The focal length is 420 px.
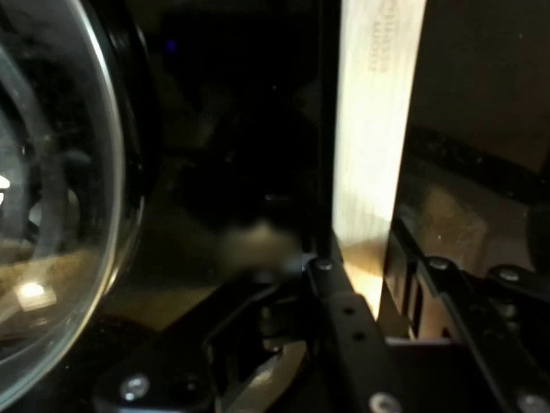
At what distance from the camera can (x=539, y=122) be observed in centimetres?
16.6

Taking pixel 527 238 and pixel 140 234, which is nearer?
pixel 140 234

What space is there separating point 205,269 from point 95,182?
0.054m

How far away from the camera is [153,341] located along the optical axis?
0.094 metres

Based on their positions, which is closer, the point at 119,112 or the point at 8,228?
the point at 119,112

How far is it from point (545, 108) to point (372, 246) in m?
0.089

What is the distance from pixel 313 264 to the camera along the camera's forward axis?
12.7cm

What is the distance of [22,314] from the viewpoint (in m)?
0.158

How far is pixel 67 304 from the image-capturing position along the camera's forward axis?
0.158 m

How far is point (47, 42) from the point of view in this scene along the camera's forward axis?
0.411ft

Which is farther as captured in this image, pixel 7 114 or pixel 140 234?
pixel 140 234

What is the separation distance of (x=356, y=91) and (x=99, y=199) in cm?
9.4

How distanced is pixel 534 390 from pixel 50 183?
0.474ft

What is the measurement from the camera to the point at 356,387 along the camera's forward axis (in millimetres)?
71

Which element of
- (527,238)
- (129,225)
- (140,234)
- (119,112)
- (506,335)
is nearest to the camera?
(506,335)

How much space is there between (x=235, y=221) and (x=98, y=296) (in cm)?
5.6

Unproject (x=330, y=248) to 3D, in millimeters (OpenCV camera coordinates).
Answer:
(19, 14, 144)

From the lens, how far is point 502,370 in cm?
7.5

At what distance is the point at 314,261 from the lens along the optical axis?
0.424ft

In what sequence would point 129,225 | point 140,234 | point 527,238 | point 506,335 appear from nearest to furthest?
1. point 506,335
2. point 129,225
3. point 140,234
4. point 527,238

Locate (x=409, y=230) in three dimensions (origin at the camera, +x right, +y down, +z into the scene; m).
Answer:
(0.057, 0.010, 0.177)

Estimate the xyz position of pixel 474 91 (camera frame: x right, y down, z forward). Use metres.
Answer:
(0.076, -0.044, 0.159)
